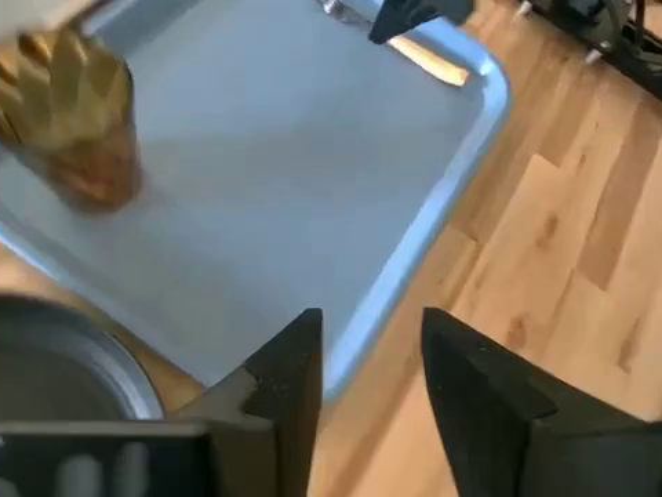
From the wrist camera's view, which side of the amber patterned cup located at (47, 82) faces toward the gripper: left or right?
Right.

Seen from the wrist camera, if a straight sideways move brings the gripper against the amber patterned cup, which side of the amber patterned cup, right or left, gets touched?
Right.

